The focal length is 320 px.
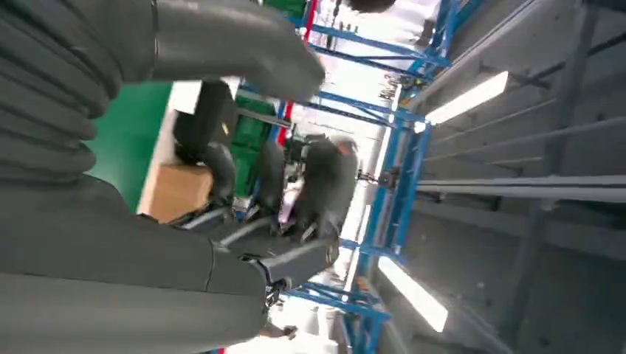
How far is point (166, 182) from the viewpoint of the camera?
0.87 m

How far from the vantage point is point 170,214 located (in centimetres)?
87.8
